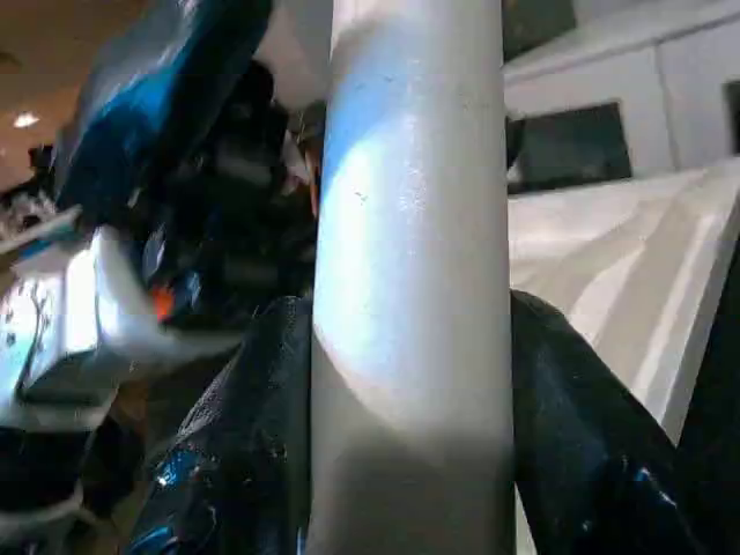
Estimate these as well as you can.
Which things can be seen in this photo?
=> There is a white cylinder, a pair of gripper fingers, a pale ridged surface, light panels with dark rectangles, and some blurry equipment.
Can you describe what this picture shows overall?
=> A smooth cylinder stands upright in the middle of a close-up view, with dark, shiny gripper fingers on either side of it. Behind it on one side is a blurry jumble of equipment, and on the other are pale panels and a ridged surface. A patch of bright, bluish light falls across the scene.
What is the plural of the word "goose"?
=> Geese
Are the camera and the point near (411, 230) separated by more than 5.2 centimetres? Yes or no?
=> Yes.
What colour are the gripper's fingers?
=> The gripper's fingers are black.
